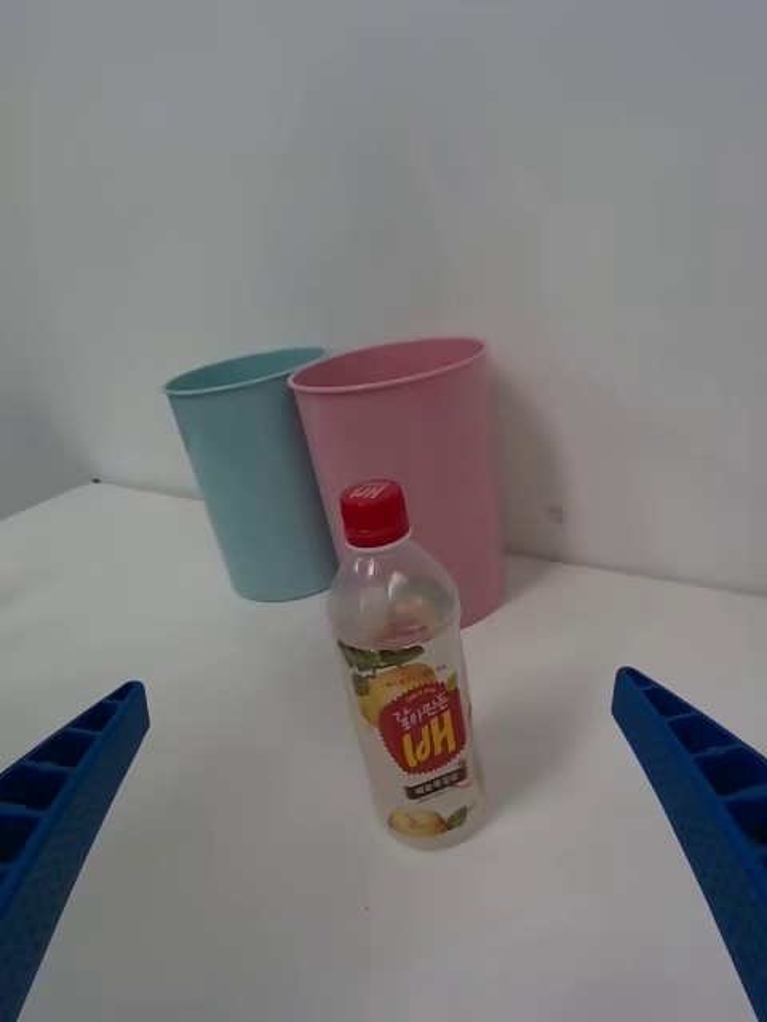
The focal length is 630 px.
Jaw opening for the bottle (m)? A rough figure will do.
0.06 m
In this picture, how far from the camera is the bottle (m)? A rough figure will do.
0.30 m
